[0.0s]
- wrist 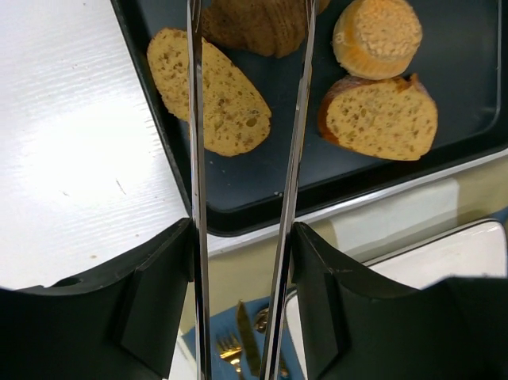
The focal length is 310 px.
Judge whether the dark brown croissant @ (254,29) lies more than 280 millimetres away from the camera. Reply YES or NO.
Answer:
NO.
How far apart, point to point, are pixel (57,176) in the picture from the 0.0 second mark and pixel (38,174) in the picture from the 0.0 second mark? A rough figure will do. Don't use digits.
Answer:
Fourteen millimetres.
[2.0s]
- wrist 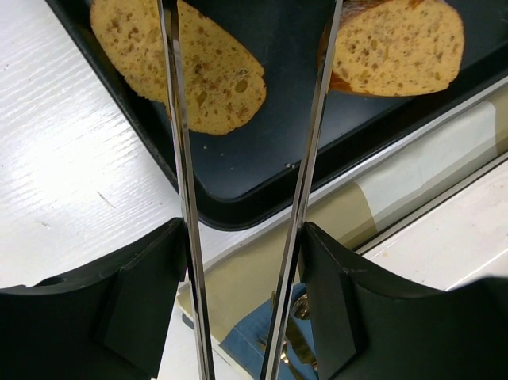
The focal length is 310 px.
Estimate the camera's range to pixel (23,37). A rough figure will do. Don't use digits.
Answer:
One hundred eighty-one millimetres.
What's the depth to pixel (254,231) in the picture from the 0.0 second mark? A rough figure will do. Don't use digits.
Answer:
Three hundred four millimetres.
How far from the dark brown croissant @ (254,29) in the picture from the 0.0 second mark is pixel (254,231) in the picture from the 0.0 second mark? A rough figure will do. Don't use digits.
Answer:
One hundred seventy-six millimetres.
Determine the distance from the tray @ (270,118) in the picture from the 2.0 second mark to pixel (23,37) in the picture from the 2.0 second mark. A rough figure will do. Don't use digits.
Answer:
One hundred sixty millimetres.
